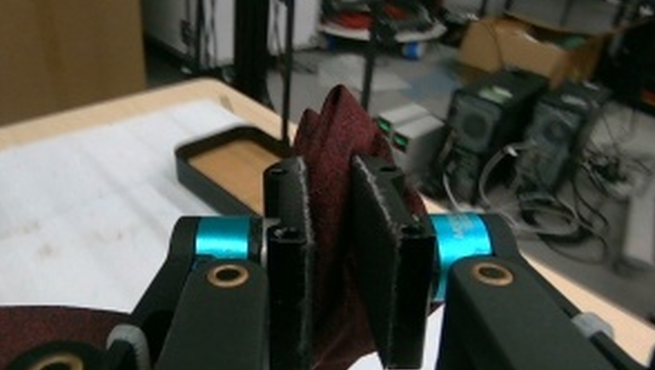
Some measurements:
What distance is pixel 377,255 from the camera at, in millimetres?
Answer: 86 millimetres
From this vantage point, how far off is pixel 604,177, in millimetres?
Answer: 1860 millimetres
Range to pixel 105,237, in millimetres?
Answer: 379 millimetres
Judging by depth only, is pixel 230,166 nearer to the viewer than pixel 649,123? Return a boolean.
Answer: true
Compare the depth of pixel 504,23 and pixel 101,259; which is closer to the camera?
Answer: pixel 101,259
